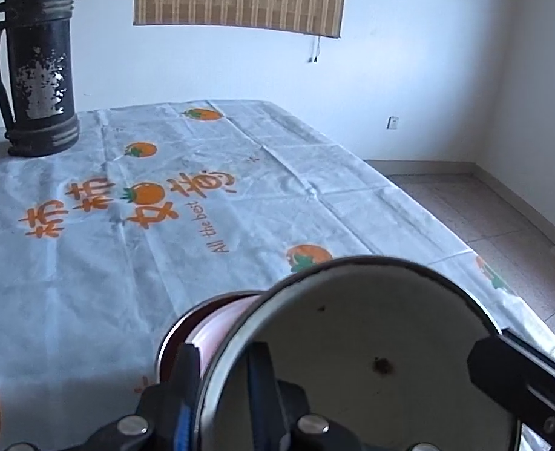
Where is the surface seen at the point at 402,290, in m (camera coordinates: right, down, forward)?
(0.043, 0.021, 0.120)

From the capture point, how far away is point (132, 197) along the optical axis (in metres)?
0.437

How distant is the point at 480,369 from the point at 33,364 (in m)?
0.284

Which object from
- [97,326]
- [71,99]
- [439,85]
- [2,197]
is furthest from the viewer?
[439,85]

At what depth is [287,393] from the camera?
0.292 feet

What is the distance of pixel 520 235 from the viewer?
8.090 feet

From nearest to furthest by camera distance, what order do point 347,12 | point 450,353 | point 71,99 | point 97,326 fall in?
point 450,353 < point 97,326 < point 71,99 < point 347,12

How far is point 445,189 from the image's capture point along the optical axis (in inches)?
111.55

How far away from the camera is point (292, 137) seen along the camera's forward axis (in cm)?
69.8

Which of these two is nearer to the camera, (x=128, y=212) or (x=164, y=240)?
(x=164, y=240)

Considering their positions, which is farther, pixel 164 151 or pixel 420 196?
pixel 420 196

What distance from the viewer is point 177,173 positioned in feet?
1.659

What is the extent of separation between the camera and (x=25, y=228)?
350 mm

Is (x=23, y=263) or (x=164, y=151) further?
(x=164, y=151)

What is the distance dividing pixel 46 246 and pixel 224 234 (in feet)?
0.638

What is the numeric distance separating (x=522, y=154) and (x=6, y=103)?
3489 millimetres

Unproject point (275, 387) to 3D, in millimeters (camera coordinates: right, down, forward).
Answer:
(0, 42, 90)

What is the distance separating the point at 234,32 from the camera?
179.1 centimetres

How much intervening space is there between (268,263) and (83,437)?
0.786 ft

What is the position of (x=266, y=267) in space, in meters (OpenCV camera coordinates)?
(-0.011, 0.041, 0.367)

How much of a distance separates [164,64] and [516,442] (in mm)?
1978

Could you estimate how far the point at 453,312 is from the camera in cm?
11.4

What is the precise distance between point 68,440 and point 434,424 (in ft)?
0.706
